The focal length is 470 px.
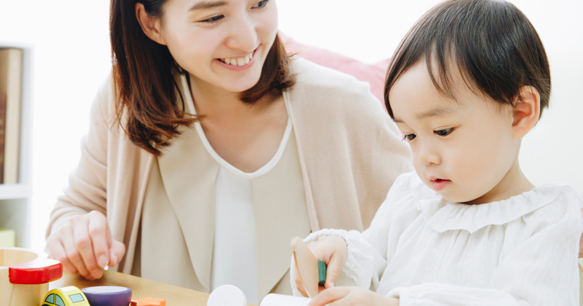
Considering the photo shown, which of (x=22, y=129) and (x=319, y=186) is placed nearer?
(x=319, y=186)

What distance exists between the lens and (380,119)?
3.77 ft

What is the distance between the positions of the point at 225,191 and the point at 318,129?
27 centimetres

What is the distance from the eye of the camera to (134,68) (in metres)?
1.11

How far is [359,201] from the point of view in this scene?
116 cm

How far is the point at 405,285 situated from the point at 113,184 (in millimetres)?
785

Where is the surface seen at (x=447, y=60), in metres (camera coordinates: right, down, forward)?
(0.19, -0.11, 0.56)

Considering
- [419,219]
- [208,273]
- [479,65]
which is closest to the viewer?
[479,65]

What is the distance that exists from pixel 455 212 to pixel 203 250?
646 mm

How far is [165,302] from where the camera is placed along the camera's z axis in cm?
58

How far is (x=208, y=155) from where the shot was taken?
112cm

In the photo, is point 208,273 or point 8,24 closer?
point 208,273

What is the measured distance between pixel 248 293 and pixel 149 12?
2.26 ft

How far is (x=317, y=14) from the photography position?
192cm

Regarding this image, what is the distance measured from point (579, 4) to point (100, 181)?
1.25 meters

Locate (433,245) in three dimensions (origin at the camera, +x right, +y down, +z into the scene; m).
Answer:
(0.19, 0.12, 0.62)

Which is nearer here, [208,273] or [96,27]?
[208,273]

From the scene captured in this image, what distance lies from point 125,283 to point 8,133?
1.28 metres

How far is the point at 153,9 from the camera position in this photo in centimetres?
103

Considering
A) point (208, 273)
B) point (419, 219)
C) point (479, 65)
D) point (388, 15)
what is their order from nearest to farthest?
point (479, 65)
point (419, 219)
point (208, 273)
point (388, 15)

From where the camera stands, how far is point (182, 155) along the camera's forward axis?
3.65 feet

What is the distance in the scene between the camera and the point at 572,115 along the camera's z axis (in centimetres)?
107

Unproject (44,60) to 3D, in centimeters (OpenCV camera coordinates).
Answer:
(-111, -42, 208)
